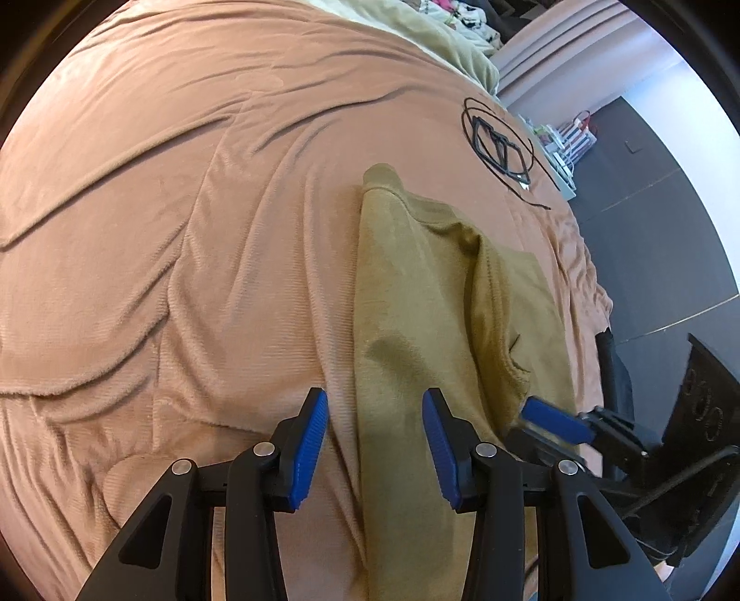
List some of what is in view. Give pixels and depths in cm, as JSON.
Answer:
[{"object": "brown bed cover", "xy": [185, 230], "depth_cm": 13.4}, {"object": "olive shirt", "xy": [407, 295], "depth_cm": 16.9}]

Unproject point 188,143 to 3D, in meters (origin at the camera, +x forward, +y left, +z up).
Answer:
(0.150, 0.135, 0.130)

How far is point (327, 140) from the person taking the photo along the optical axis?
218 mm

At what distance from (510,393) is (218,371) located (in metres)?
0.168

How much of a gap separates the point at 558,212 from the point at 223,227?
27.13 inches

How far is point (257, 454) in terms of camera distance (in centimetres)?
7.3

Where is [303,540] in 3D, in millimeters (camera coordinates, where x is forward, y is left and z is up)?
(111, 35, -114)

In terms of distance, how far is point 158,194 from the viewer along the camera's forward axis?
12.9cm

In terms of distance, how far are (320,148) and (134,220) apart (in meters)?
0.160

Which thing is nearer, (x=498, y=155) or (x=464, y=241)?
(x=464, y=241)

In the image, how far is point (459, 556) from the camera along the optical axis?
0.149m

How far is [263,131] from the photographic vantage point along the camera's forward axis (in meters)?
0.188

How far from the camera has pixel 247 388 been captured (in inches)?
4.96

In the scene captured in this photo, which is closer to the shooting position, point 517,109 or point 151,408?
point 151,408

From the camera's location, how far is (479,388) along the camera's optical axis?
18.1 cm

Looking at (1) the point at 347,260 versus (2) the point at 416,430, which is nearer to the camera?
(2) the point at 416,430

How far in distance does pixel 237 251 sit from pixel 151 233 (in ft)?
0.184

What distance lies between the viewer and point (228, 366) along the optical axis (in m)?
0.125
